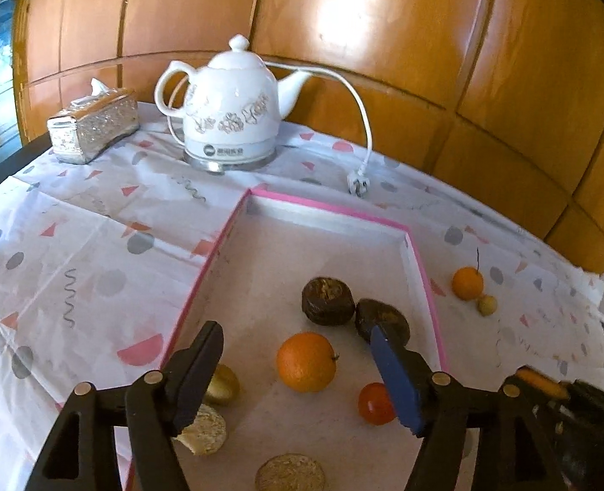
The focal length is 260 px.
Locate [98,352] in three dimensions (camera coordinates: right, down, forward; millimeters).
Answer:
(-147, 76, 134)

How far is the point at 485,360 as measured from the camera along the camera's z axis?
201 mm

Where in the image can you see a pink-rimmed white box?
(333, 209)

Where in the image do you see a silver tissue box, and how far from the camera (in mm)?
[94, 126], 305 mm

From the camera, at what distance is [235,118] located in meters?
0.299

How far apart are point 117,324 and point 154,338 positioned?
35mm

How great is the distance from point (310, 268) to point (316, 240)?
3.9 cm

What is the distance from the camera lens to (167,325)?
0.170m

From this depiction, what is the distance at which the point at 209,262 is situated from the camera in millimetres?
188

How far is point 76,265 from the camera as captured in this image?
18.2 centimetres

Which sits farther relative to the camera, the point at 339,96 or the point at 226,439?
the point at 339,96

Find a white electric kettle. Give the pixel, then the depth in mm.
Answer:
(230, 107), 290 mm

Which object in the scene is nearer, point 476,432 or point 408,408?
point 408,408

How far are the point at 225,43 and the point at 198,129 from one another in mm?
243

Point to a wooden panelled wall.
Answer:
(426, 43)

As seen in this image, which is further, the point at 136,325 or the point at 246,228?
the point at 246,228

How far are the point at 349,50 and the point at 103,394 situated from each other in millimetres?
501

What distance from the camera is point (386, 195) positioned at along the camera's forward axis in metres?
0.389

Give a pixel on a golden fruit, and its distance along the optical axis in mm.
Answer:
(224,385), 127 mm

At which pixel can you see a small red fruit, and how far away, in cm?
(374, 403), 13.5 cm

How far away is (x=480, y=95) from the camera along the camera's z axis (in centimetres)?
32.3

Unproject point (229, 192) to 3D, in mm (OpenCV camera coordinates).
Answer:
(-86, -64, 301)

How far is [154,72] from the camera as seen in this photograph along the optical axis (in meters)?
0.430
